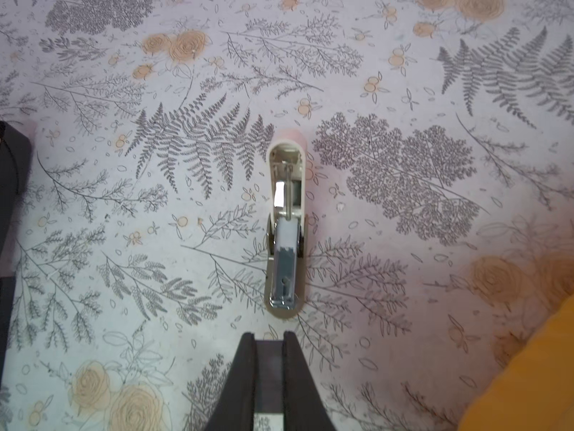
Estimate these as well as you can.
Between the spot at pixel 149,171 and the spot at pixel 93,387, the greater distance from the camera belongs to the spot at pixel 149,171.
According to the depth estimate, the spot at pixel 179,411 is 16 cm from the camera.
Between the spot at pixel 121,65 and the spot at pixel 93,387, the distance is 29 cm.
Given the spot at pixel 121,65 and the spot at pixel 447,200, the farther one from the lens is the spot at pixel 121,65.
